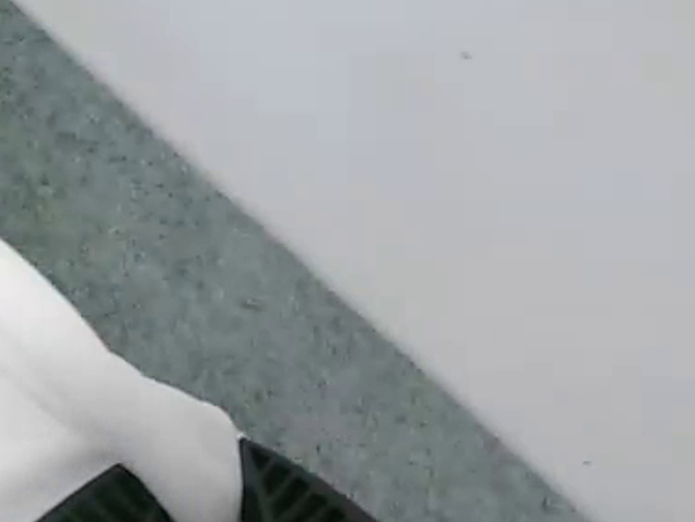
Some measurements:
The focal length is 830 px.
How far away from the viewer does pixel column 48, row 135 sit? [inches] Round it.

13 in or so.

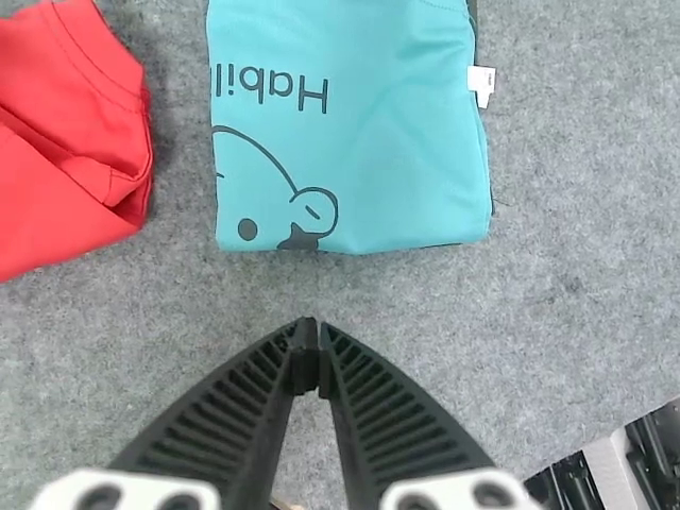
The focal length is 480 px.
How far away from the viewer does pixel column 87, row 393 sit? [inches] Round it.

10 in or so.

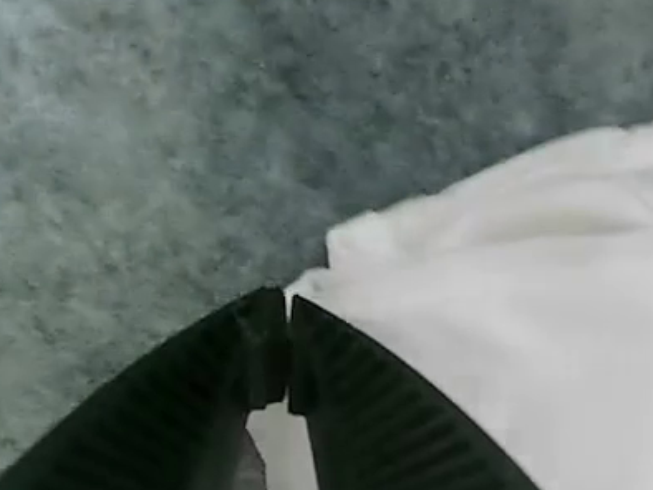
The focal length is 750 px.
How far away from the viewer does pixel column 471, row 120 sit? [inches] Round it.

5 in or so.

